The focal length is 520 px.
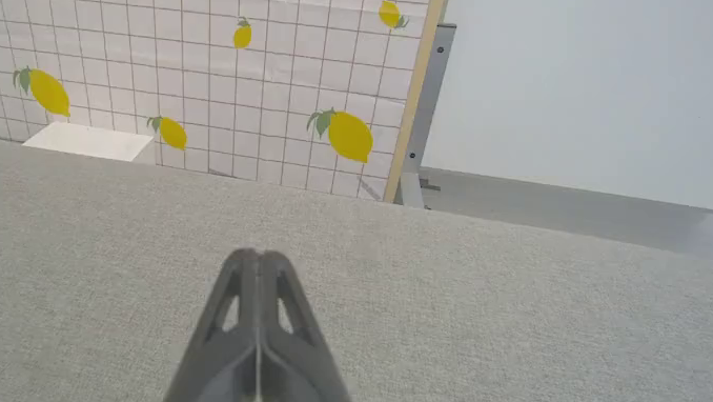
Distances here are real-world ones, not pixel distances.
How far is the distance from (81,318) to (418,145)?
2.973 ft

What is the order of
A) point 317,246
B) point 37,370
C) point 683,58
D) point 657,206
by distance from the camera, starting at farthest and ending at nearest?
point 657,206, point 683,58, point 317,246, point 37,370

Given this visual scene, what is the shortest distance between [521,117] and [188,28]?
65.3 cm

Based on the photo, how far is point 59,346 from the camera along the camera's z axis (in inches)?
9.87

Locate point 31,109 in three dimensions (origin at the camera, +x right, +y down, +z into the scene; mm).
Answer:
(-643, -186, 934)

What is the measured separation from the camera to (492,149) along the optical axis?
113.6 centimetres

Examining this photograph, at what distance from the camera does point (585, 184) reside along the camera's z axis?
1168 mm

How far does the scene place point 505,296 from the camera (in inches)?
14.54

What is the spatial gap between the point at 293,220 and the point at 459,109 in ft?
2.484

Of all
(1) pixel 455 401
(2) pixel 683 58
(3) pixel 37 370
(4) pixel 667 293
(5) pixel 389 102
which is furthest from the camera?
(2) pixel 683 58

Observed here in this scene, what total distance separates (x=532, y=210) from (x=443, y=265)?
2.839 feet

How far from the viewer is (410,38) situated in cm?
85.4

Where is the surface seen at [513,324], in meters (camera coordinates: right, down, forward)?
(0.094, 0.076, 0.344)

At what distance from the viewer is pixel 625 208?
119.2 centimetres

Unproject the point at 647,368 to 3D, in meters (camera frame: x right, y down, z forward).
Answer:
(0.165, 0.097, 0.336)

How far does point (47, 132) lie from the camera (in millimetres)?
913

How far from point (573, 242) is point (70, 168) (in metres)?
0.420

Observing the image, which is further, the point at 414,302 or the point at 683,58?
the point at 683,58

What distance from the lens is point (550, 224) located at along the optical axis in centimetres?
121.4

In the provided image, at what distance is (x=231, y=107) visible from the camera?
3.016ft

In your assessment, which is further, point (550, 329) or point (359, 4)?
point (359, 4)

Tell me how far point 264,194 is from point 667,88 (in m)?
0.903

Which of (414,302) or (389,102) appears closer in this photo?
(414,302)
